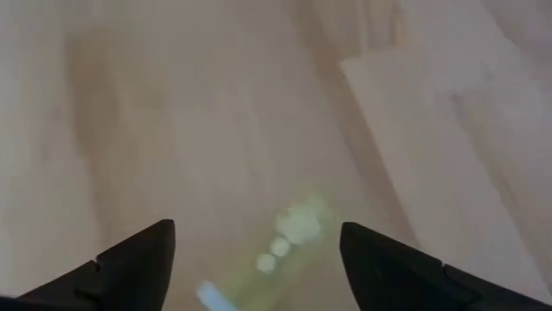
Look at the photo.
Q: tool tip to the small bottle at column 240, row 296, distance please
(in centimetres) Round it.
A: 4 centimeters
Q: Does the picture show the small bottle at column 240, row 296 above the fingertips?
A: no
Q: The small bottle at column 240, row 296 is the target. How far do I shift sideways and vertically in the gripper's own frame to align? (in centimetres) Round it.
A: left 1 centimeter / down 4 centimeters
